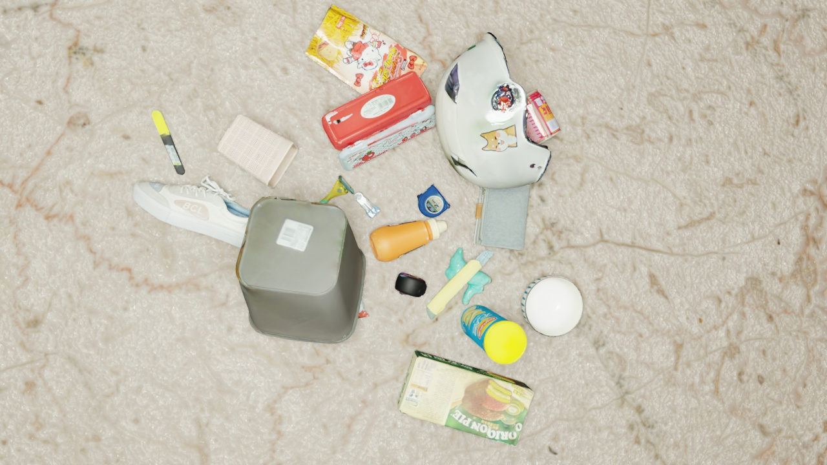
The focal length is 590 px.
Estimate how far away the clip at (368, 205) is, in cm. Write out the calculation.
Opposite edges: (354, 193), (376, 215)
Physical size across the line of sight ≈ 6.0 cm
Apparent size = √((376 − 354)² + (215 − 193)²) = 31 px
Depth = focal length × physical size / apparent size = 590 × 6.0 / 31 = 114.2 cm
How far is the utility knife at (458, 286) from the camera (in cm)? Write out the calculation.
Opposite edges: (487, 250), (428, 314)
Physical size across the line of sight ≈ 16.6 cm
Apparent size = √((487 − 428)² + (314 − 250)²) = 87 px
Depth = focal length × physical size / apparent size = 590 × 16.6 / 87 = 112.6 cm
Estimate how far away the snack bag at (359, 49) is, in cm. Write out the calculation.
Opposite edges: (325, 14), (422, 74)
Physical size across the line of sight ≈ 21.2 cm
Apparent size = √((422 − 325)² + (74 − 14)²) = 114 px
Depth = focal length × physical size / apparent size = 590 × 21.2 / 114 = 109.7 cm
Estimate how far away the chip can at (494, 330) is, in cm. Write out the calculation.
Opposite edges: (469, 306), (520, 357)
Physical size across the line of sight ≈ 13.0 cm
Apparent size = √((520 − 469)² + (357 − 306)²) = 72 px
Depth = focal length × physical size / apparent size = 590 × 13.0 / 72 = 106.5 cm
